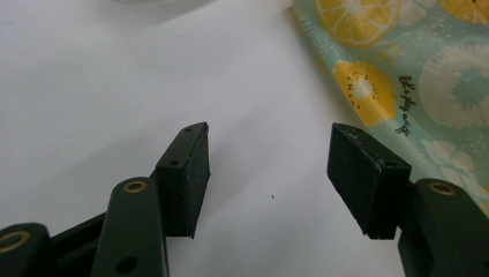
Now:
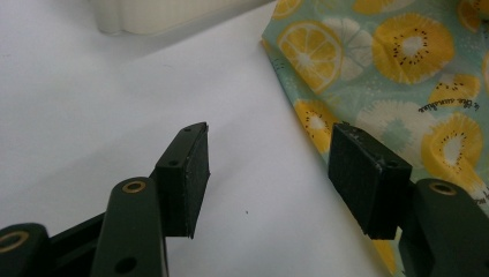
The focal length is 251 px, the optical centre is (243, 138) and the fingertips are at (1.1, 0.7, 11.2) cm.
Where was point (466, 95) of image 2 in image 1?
out of view
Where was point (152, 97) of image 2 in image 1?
[168, 71]
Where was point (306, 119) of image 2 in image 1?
[348, 87]
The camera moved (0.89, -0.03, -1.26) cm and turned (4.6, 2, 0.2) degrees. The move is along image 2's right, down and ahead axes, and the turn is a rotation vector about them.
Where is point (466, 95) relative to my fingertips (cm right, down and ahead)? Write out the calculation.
In image 1: out of view, so can't triangulate
Estimated depth ~ 14.5 cm
Right of the camera ~ 13.1 cm
Down from the camera ~ -2.5 cm
Offset = (right, down, depth) - fingertips = (13.1, -2.5, 14.5) - (1.1, 0.7, 11.2) = (12.0, -3.2, 3.3) cm
Between the fingers? no
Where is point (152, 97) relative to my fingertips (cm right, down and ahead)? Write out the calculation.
In image 1: (168, 71)
Lens distortion: small
Without the rotation = (168, 71) rotated by (-4.6, -2, -0.2) degrees = (160, 92)
Disparity in x = 160 - 152 = 8 px, too small to triangulate
Estimated depth ~ 15.7 cm
Right of the camera = (x - centre x) * depth / focal length = (152 - 243) * 15.7 / 251 = -5.7 cm
Down from the camera = (y - centre y) * depth / focal length = (97 - 138) * 15.7 / 251 = -2.6 cm
Offset = (right, down, depth) - fingertips = (-5.7, -2.6, 15.7) - (1.1, 0.7, 11.2) = (-6.8, -3.3, 4.5) cm
Between the fingers? no
